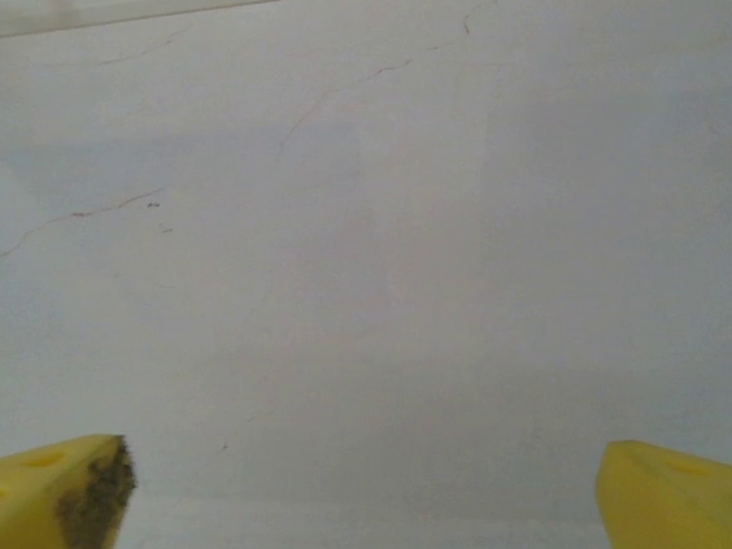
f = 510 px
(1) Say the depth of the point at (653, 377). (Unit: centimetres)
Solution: 16.7
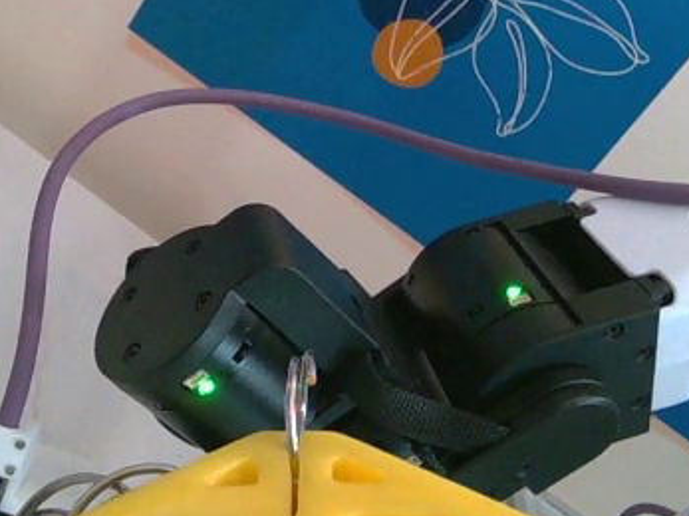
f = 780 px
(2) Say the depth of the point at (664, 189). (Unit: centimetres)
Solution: 29.7
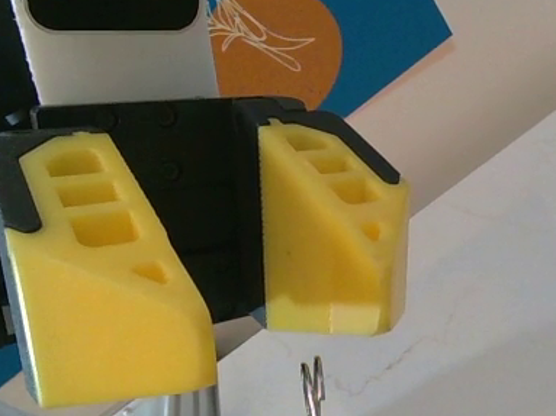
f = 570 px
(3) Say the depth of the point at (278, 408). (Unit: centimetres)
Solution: 56.6
